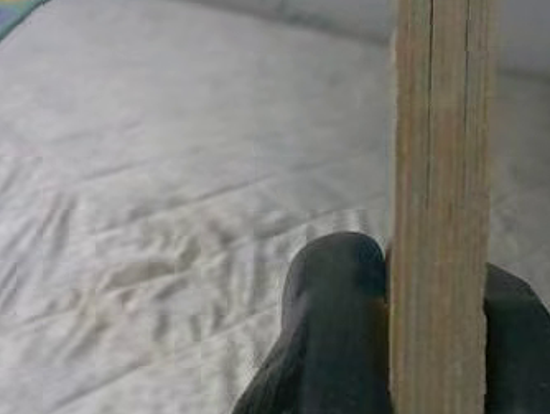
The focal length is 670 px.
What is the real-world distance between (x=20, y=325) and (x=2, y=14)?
75.4 centimetres

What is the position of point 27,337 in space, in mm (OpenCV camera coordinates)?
(-203, 109, 588)

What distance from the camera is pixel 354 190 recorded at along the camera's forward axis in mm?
900

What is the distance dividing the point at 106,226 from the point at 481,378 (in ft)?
2.31

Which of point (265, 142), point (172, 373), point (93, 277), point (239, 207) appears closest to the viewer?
point (172, 373)

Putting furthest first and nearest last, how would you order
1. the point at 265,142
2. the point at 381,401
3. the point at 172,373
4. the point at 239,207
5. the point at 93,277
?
the point at 265,142 > the point at 239,207 > the point at 93,277 > the point at 172,373 > the point at 381,401

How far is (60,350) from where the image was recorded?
0.58 m

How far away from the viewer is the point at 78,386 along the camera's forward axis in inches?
21.65

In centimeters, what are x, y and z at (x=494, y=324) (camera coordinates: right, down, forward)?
(2.4, 1.3, 7.1)

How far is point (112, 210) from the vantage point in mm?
769

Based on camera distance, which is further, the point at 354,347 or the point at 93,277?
the point at 93,277

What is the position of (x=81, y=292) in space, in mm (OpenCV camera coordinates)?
(-175, 80, 646)

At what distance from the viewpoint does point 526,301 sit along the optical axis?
75mm

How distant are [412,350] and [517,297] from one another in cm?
2.1

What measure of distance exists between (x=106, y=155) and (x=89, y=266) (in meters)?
0.22

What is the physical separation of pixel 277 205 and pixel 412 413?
772 millimetres

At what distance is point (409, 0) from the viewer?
0.07m

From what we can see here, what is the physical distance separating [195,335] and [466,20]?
573 mm

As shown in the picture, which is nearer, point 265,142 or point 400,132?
point 400,132

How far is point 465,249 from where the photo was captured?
63 millimetres

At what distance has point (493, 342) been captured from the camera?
0.224 ft

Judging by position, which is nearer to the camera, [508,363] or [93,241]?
[508,363]

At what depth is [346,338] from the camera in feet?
0.22
